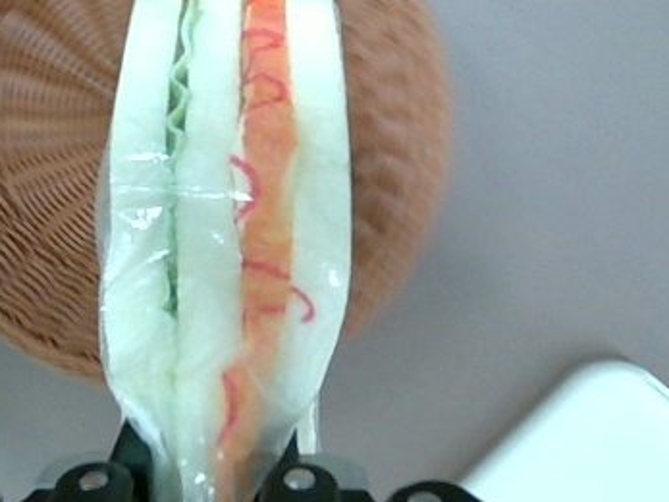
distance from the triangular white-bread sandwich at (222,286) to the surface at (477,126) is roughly 31 cm
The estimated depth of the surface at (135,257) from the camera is 14 cm.
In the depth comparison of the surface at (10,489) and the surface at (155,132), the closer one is the surface at (155,132).
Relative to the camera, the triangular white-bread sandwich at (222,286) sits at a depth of 13 cm.
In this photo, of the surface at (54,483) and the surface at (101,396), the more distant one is the surface at (101,396).
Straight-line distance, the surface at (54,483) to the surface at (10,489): 43 cm.
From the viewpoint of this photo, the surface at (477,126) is 42 cm away.
